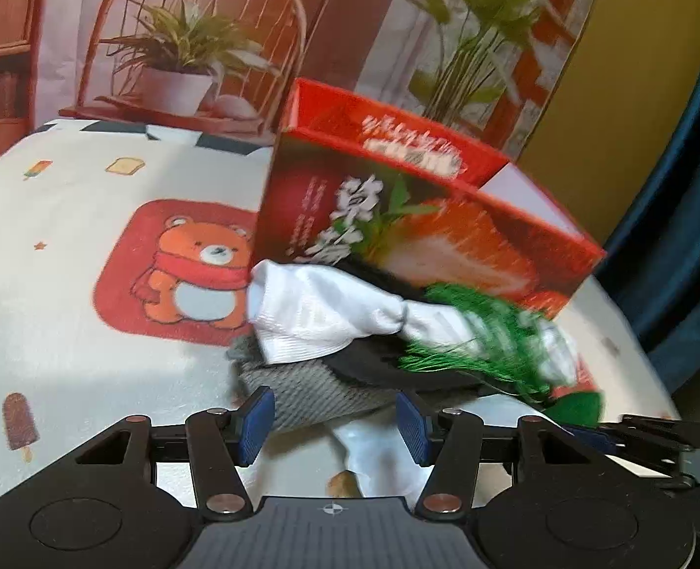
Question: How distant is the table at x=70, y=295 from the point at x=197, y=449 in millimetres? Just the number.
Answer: 208

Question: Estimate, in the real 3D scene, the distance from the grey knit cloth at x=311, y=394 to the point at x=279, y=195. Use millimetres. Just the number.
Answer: 129

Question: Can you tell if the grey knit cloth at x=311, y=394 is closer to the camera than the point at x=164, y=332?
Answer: Yep

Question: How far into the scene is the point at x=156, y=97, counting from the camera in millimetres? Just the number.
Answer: 542

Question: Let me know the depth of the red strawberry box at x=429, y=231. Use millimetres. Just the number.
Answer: 256

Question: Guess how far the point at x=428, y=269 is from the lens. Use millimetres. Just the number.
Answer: 278

